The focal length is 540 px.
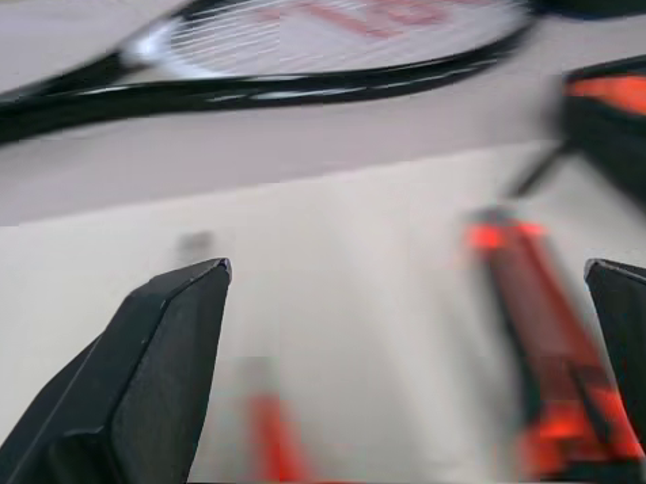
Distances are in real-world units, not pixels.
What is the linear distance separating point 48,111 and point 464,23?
27.6 cm

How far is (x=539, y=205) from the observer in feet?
0.748

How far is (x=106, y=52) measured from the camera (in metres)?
0.372

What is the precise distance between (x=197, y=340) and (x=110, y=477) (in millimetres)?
27

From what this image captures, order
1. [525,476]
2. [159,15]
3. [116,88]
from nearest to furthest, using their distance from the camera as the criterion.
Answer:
[525,476] → [116,88] → [159,15]

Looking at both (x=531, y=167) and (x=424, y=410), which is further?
(x=531, y=167)

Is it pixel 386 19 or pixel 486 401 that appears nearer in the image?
pixel 486 401

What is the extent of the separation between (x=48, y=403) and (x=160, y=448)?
0.015 metres

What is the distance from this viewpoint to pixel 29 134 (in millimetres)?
307

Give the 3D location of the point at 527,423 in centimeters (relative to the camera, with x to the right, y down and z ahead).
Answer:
(6.1, 5.5, 15.5)

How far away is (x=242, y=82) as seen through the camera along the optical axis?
12.58 inches

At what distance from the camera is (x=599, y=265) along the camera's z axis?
9.5cm

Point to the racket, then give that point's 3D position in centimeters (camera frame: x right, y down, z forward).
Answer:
(314,33), at (-0.6, -14.5, 37.5)

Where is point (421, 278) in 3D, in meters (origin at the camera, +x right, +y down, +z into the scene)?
(0.038, 0.014, 0.204)

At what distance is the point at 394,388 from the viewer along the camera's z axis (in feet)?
0.555

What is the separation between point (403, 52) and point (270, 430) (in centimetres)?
27.0

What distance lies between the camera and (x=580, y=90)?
0.264 metres

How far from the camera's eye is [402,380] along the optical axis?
0.171m
